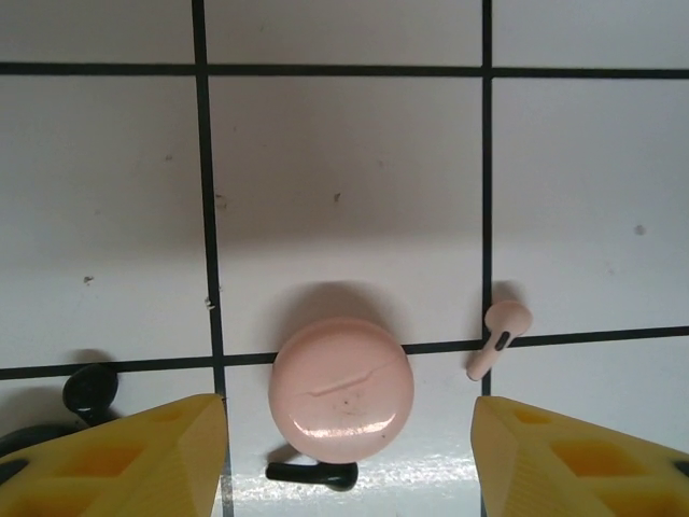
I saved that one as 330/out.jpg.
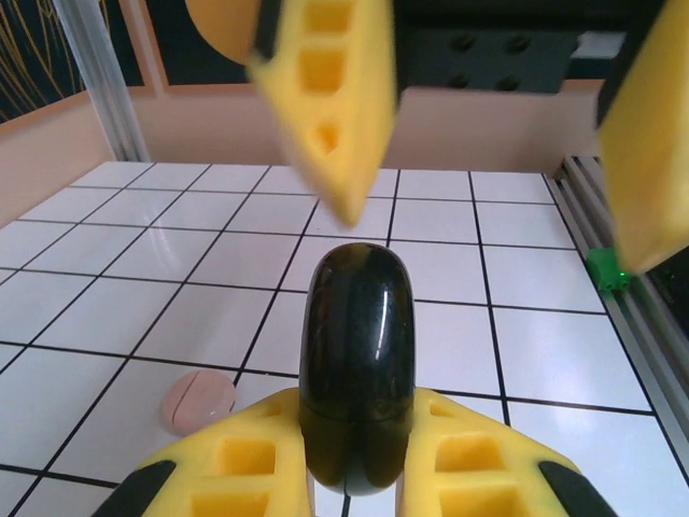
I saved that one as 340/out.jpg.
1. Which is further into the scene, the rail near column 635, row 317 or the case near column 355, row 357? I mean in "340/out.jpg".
Out of the rail near column 635, row 317 and the case near column 355, row 357, the one further from the camera is the rail.
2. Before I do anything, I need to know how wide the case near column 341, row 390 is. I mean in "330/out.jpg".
The real width of the case near column 341, row 390 is roughly 5 cm.
